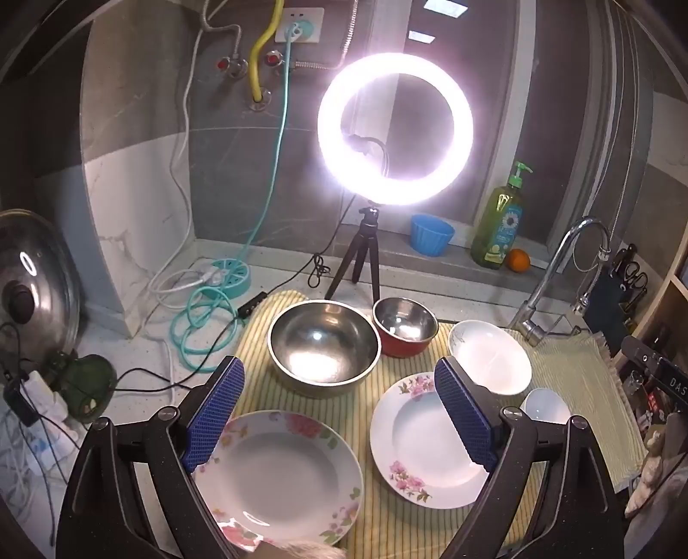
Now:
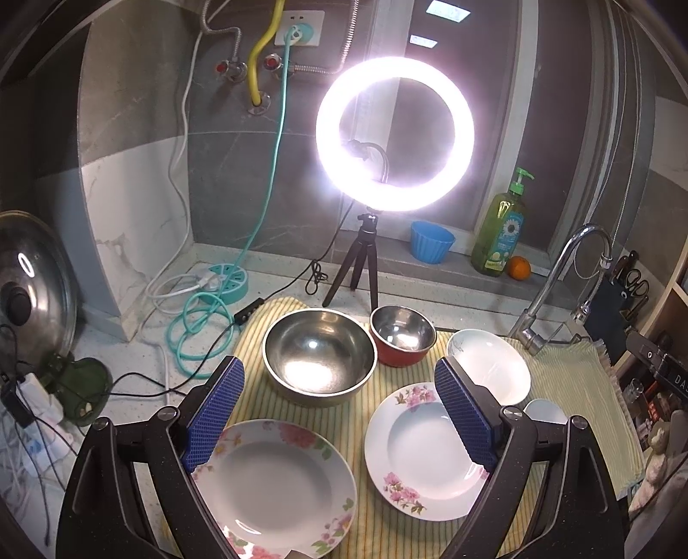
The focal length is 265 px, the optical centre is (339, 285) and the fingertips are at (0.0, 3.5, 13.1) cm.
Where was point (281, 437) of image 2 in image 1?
[287, 427]
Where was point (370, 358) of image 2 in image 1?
[373, 348]
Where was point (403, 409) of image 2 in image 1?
[407, 398]
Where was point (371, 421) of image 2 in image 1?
[376, 410]
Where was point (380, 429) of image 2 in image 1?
[384, 418]
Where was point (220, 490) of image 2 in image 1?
[226, 482]
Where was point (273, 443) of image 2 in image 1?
[279, 434]
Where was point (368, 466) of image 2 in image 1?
[373, 455]
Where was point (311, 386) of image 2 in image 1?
[316, 376]
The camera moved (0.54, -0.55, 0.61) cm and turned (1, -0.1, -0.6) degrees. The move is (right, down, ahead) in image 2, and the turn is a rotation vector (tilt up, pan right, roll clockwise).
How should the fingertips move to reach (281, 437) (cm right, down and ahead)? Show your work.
In image 1: (287, 427)
Lens distortion: too large to triangulate
Depth ≈ 26.4 cm
Right of the camera ≈ -6.7 cm
Down from the camera ≈ 17.4 cm
Offset = (right, down, depth) − fingertips = (-6.7, 17.4, 26.4) − (0.0, 3.5, 13.1) = (-6.7, 13.9, 13.3) cm
Between the fingers? no
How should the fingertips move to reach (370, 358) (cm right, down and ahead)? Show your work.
In image 1: (373, 348)
Lens distortion: small
With the camera's turn undone = (373, 348) rotated by (-1, 0.1, 0.6) degrees = (373, 353)
Parallax in y = 353 − 358 = -5 px, too small to triangulate
Depth ≈ 33.6 cm
Right of the camera ≈ 3.9 cm
Down from the camera ≈ 9.5 cm
Offset = (right, down, depth) − fingertips = (3.9, 9.5, 33.6) − (0.0, 3.5, 13.1) = (3.9, 6.0, 20.5) cm
Between the fingers? no
